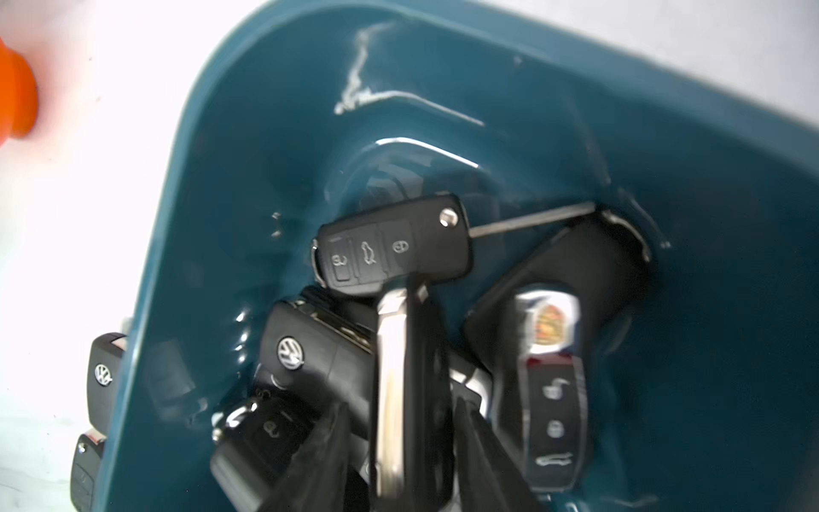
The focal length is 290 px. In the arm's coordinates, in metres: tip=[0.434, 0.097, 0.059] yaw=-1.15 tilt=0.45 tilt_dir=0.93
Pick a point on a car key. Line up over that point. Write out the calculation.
Car key: at (413, 235)
Where the gripper would land: (399, 419)
Error right in the image ≈ 0.000 m
Error up in the image ≈ 0.057 m
Image right, in the arm's axes = (cos(yaw), sin(yaw)) = (cos(-1.15), sin(-1.15)) = (0.408, -0.913)
Image up, in the arm's axes = (-sin(yaw), cos(yaw)) = (0.913, 0.408)
Move = error right × image right + error up × image up = 0.000 × (0.408, -0.913) + 0.057 × (0.913, 0.408) = (0.052, 0.023) m
New position = tip + move = (0.434, 0.097) + (0.052, 0.023) = (0.486, 0.120) m
Length of the move = √(0.052² + 0.023²) = 0.057 m
Lined up before the move (within 0.02 m)? 0.057 ≥ 0.02, so no
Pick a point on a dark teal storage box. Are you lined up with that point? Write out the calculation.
Dark teal storage box: at (354, 105)
Where the gripper would land: (399, 419)
Error right in the image ≈ -0.022 m
Error up in the image ≈ 0.103 m
Image right, in the arm's axes = (cos(yaw), sin(yaw)) = (cos(-1.15), sin(-1.15)) = (0.408, -0.913)
Image up, in the arm's axes = (-sin(yaw), cos(yaw)) = (0.913, 0.408)
Move = error right × image right + error up × image up = -0.022 × (0.408, -0.913) + 0.103 × (0.913, 0.408) = (0.085, 0.062) m
New position = tip + move = (0.434, 0.097) + (0.085, 0.062) = (0.519, 0.159) m
Length of the move = √(0.085² + 0.062²) = 0.105 m
Lined up (within 0.02 m)? 0.105 ≥ 0.02, so no
